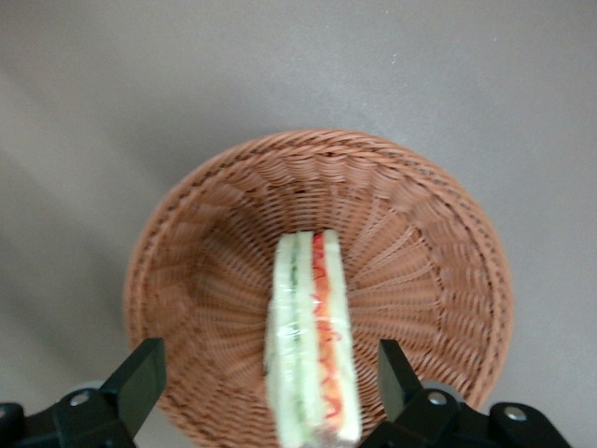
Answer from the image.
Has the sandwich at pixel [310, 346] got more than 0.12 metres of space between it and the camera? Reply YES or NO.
YES.

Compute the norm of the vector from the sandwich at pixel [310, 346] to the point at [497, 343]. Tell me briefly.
I get 0.15 metres.

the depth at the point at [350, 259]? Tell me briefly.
Maybe 0.31 metres.

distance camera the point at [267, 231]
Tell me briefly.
It's roughly 0.30 metres from the lens.

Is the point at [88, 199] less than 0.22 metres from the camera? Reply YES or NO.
NO.

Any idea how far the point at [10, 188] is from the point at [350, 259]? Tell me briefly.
It comes to 0.30 metres.

